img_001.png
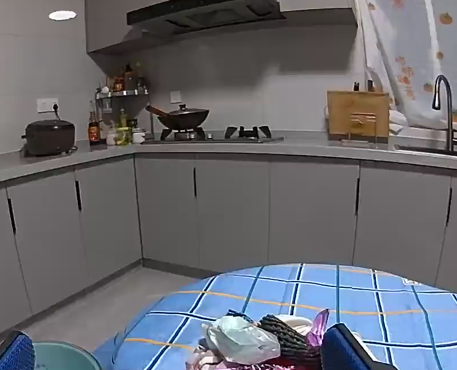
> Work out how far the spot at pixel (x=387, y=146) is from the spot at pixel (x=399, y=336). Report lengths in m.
approx. 1.4 metres
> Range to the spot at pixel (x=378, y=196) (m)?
approx. 1.5 metres
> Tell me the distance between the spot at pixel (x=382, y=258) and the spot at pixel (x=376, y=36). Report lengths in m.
approx. 1.3 metres
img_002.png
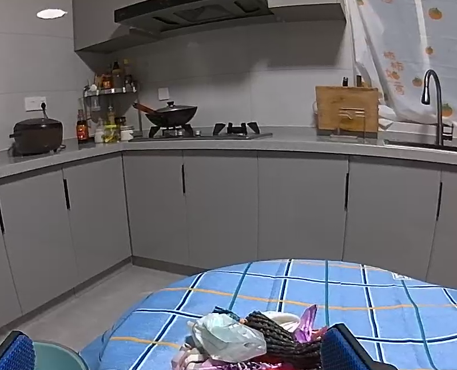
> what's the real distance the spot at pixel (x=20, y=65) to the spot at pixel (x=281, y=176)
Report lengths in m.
approx. 1.7 metres
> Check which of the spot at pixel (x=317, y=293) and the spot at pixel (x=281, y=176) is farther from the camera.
the spot at pixel (x=281, y=176)
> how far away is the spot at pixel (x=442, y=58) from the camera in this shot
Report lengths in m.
approx. 1.7 metres
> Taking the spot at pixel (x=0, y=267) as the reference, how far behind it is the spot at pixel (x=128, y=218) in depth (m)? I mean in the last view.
approx. 0.8 metres
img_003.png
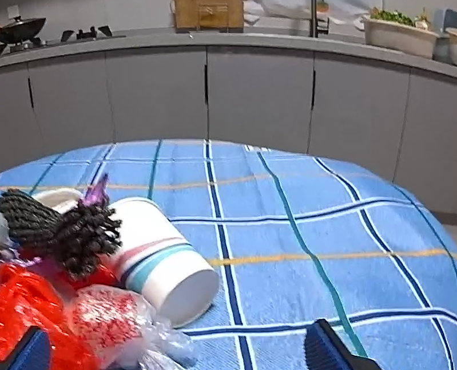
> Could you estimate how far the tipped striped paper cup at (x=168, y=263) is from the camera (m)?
approx. 0.2 metres
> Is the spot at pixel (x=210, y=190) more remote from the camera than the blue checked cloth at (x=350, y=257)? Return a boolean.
true
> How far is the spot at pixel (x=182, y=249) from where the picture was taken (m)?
approx. 0.2 metres
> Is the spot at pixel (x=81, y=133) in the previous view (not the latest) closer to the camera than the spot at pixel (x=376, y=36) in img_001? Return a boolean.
false
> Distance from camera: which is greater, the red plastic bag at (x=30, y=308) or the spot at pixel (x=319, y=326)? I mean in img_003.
the red plastic bag at (x=30, y=308)
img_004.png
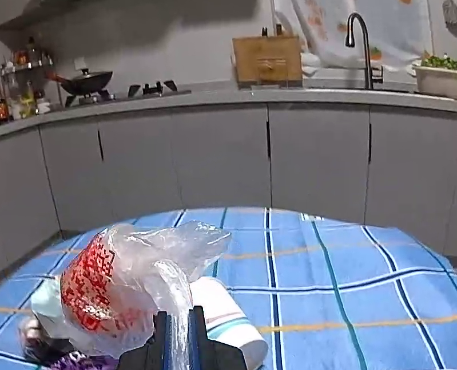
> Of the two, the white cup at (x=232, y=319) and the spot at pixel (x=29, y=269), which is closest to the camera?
the white cup at (x=232, y=319)
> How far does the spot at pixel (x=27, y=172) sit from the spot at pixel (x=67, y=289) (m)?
approx. 1.8 metres
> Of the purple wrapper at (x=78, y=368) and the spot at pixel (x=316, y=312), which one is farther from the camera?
the spot at pixel (x=316, y=312)
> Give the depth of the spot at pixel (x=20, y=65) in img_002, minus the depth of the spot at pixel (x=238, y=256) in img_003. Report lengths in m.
1.5 metres
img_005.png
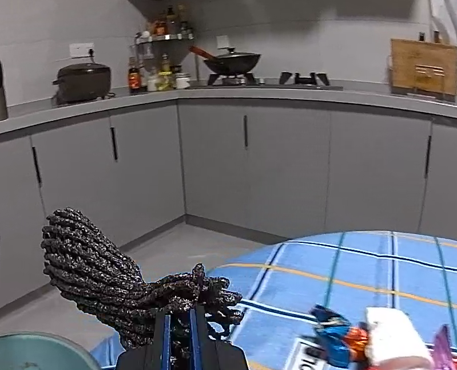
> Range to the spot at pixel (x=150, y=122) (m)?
approx. 1.7 metres
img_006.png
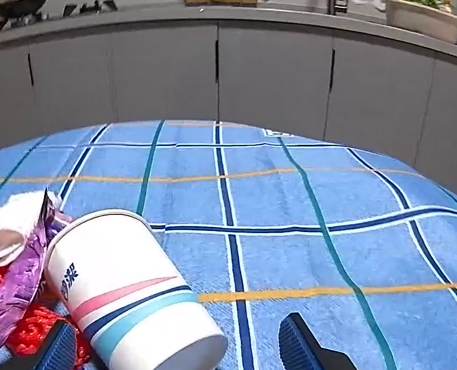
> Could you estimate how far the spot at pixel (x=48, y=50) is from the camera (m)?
approx. 1.3 metres
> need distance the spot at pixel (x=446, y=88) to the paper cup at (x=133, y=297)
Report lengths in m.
approx. 1.5 metres
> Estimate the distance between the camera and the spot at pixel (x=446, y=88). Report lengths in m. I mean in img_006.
approx. 1.2 metres
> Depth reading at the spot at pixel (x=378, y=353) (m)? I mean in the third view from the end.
approx. 0.3 metres
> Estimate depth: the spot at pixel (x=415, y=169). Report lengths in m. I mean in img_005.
approx. 1.3 metres
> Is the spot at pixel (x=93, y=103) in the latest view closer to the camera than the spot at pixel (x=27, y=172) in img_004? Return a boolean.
true
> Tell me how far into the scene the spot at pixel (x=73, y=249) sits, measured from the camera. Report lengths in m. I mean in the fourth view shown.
approx. 0.5 metres
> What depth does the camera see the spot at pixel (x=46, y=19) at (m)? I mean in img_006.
approx. 1.5 metres
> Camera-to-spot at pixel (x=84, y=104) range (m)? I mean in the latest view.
approx. 1.4 metres
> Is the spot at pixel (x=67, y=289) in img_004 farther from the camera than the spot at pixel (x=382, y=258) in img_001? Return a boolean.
false
